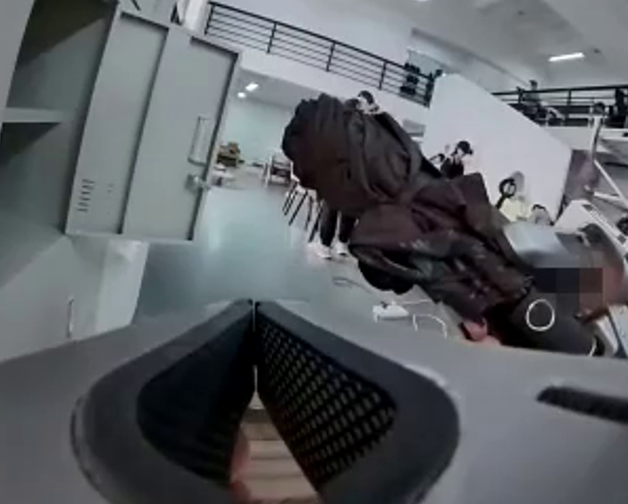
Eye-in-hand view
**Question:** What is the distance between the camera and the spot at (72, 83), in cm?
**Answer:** 37.9 cm

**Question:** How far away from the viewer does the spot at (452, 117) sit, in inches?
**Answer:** 241.0 in

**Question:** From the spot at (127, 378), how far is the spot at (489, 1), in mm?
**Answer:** 7190 mm

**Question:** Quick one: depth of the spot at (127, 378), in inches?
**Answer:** 2.6 in

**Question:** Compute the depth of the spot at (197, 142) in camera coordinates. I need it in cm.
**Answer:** 55.4 cm

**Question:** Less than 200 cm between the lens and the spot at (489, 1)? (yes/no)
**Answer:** No

